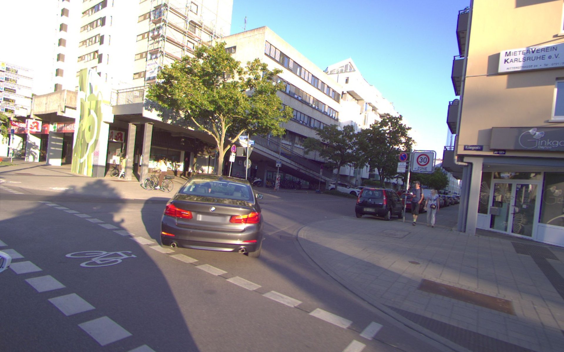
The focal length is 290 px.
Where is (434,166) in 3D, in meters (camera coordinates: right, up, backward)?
(6.43, 0.71, -12.34)

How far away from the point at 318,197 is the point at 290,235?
20491 millimetres

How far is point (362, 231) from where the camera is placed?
32.8 ft

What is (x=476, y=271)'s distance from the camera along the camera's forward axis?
6.09 metres

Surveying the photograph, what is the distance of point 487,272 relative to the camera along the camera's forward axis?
6.02 m

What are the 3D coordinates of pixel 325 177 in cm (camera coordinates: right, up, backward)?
(614, 95, -4236)

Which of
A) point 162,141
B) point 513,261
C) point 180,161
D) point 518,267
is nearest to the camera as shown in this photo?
point 518,267

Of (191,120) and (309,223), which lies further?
(191,120)

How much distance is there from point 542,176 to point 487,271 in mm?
6995

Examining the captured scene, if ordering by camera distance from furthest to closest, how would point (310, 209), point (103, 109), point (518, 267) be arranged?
point (103, 109)
point (310, 209)
point (518, 267)

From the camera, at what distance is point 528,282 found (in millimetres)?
5554

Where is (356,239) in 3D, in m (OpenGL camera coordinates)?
(2.14, -1.59, -8.52)

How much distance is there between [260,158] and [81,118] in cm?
1658

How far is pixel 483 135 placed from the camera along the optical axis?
34.7ft

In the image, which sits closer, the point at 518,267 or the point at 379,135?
the point at 518,267

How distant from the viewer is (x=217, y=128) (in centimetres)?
2443

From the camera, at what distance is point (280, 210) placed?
14.2 meters

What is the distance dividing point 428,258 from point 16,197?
12694 millimetres

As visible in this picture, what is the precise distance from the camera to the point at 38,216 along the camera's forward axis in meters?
6.80

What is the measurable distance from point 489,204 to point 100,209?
14.9 m

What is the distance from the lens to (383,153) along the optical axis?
46.8 meters

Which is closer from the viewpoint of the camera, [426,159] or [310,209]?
[426,159]

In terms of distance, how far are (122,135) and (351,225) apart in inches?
1044
